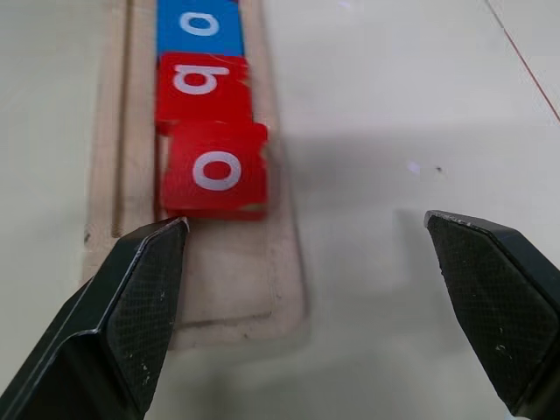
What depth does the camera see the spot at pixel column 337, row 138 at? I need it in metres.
0.127
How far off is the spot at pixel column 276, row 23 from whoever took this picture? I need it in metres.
0.148
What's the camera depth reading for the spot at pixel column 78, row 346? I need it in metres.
0.055
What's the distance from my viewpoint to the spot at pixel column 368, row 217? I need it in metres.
0.116
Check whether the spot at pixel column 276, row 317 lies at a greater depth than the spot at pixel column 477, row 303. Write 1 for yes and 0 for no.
1
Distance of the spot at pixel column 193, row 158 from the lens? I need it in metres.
0.105
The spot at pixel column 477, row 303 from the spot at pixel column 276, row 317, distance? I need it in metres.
0.051
